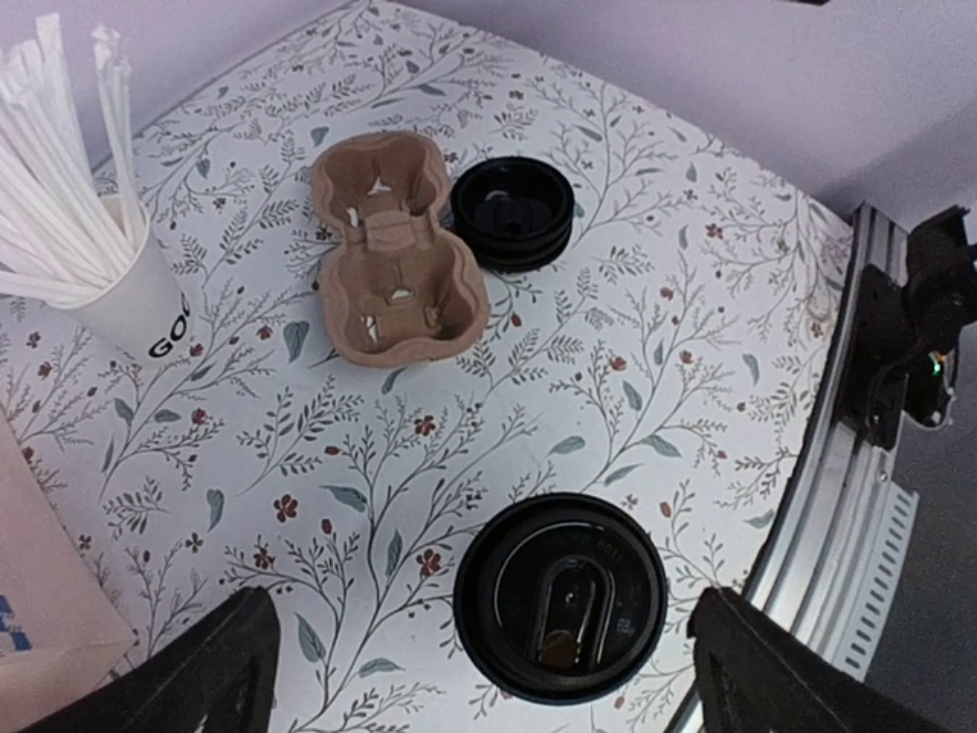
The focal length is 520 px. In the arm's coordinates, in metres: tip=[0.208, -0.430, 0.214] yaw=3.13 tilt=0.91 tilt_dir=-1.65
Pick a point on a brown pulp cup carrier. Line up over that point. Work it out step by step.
Brown pulp cup carrier: pixel (402, 286)
Going straight down, the gripper lands at: (464, 612)
Offset right in the picture ≈ -0.043 m
Offset up in the picture ≈ 0.217 m
Picture right, in the arm's axes = (cos(yaw), sin(yaw)) = (cos(3.13), sin(3.13)) = (-1.000, 0.012)
Picture up, in the arm's axes = (-sin(yaw), cos(yaw)) = (-0.012, -1.000)
Move = offset right × picture right + offset up × picture up = -0.043 × (-1.000, 0.012) + 0.217 × (-0.012, -1.000) = (0.040, -0.218) m
Target = tip + move = (0.208, -0.430) + (0.040, -0.218) = (0.248, -0.648) m
Length of the move = √(0.040² + (-0.218)²) = 0.222 m
Lined up already (within 0.02 m)? 0.222 ≥ 0.02, so no
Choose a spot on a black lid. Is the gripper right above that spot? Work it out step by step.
Black lid: pixel (561, 591)
Going straight down, the gripper lands at: (464, 612)
Offset right in the picture ≈ 0.035 m
Offset up in the picture ≈ 0.007 m
Picture right, in the arm's axes = (cos(yaw), sin(yaw)) = (cos(3.13), sin(3.13)) = (-1.000, 0.012)
Picture up, in the arm's axes = (-sin(yaw), cos(yaw)) = (-0.012, -1.000)
Move = offset right × picture right + offset up × picture up = 0.035 × (-1.000, 0.012) + 0.007 × (-0.012, -1.000) = (-0.035, -0.007) m
Target = tip + move = (0.208, -0.430) + (-0.035, -0.007) = (0.173, -0.437) m
Length of the move = √((-0.035)² + (-0.007)²) = 0.036 m
Lined up (within 0.02 m)? 0.036 ≥ 0.02, so no
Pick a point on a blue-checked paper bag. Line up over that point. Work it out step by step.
Blue-checked paper bag: pixel (83, 629)
Going straight down, the gripper lands at: (464, 612)
Offset right in the picture ≈ -0.254 m
Offset up in the picture ≈ -0.048 m
Picture right, in the arm's axes = (cos(yaw), sin(yaw)) = (cos(3.13), sin(3.13)) = (-1.000, 0.012)
Picture up, in the arm's axes = (-sin(yaw), cos(yaw)) = (-0.012, -1.000)
Move = offset right × picture right + offset up × picture up = -0.254 × (-1.000, 0.012) + (-0.048) × (-0.012, -1.000) = (0.255, 0.045) m
Target = tip + move = (0.208, -0.430) + (0.255, 0.045) = (0.463, -0.385) m
Length of the move = √(0.255² + 0.045²) = 0.259 m
Lined up already (within 0.02 m)? 0.259 ≥ 0.02, so no
